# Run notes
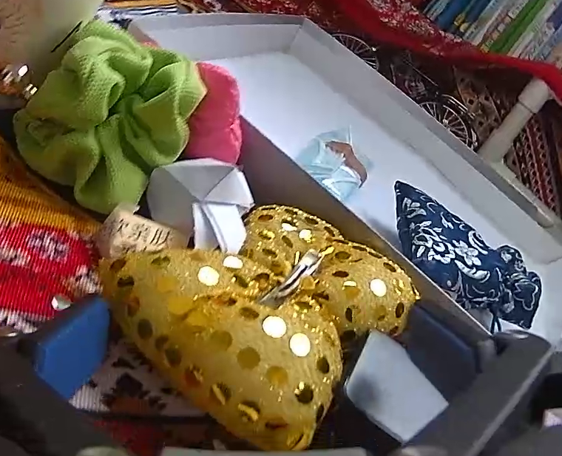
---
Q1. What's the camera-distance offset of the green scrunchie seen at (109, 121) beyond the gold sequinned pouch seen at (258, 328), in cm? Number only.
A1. 4.7

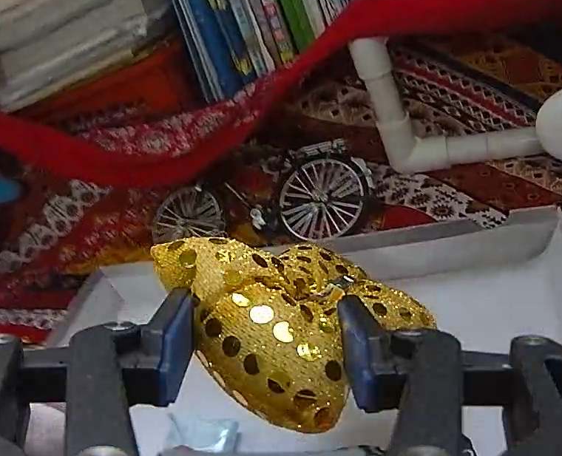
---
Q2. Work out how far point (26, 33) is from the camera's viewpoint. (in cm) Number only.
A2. 39.8

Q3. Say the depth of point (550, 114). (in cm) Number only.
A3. 25.3

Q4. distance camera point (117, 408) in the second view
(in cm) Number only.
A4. 7.1

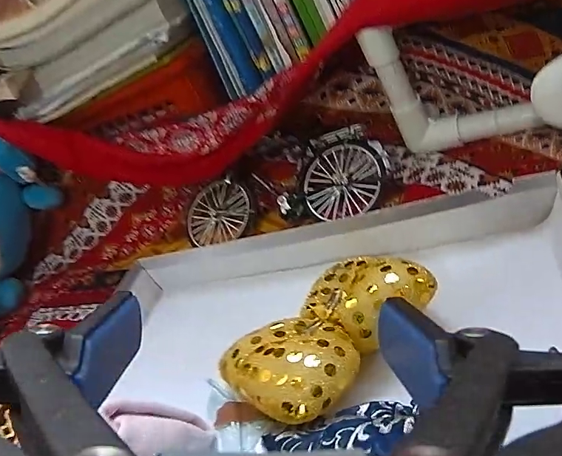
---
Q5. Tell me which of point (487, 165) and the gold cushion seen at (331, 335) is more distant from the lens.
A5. point (487, 165)

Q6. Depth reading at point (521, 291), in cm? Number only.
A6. 26.6

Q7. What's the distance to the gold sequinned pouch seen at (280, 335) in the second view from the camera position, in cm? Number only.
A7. 13.1

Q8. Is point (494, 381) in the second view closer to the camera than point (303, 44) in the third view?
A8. yes

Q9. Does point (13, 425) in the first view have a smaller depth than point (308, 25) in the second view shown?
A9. yes

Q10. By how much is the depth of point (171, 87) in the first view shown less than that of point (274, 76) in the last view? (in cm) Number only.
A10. 25.3

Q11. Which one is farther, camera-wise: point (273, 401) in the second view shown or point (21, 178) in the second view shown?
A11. point (21, 178) in the second view shown

